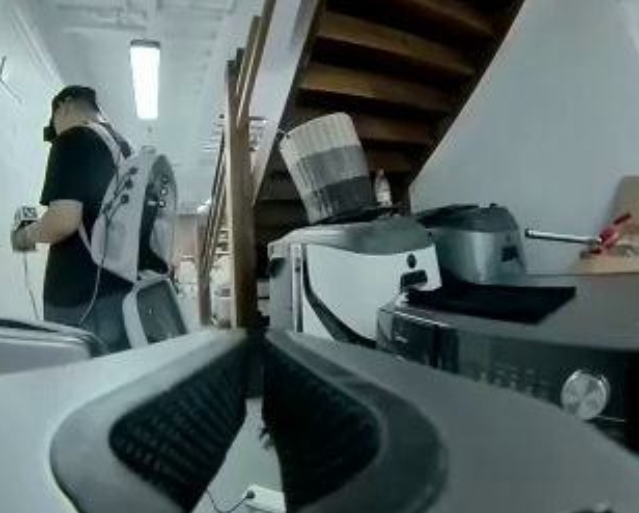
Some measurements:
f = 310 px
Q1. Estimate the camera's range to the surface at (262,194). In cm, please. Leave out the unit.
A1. 193.7

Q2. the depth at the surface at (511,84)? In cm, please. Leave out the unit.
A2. 156.4

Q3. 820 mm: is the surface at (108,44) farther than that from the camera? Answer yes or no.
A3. Yes.

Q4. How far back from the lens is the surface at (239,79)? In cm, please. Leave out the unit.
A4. 179.6

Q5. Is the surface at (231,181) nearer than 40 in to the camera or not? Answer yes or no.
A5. No.

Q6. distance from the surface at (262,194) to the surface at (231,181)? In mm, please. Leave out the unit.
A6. 226

